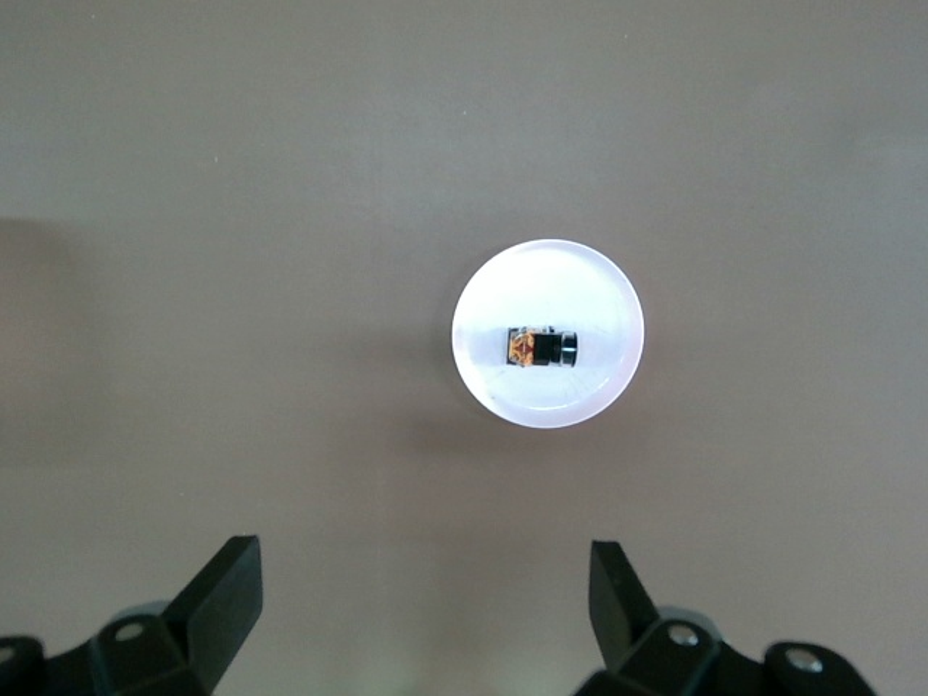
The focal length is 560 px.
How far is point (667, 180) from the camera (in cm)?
52.8
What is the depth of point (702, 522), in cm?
59.5
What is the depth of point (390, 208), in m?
0.537
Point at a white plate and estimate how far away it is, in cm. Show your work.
Pixel: (558, 283)
Edges: (453, 333), (643, 333)
Size in the image = 643 - 453 = 190 px
True size: about 18.3 cm
Distance from the camera = focal length * true size / size in the image = 560 * 18.3 / 190 = 53.9 cm
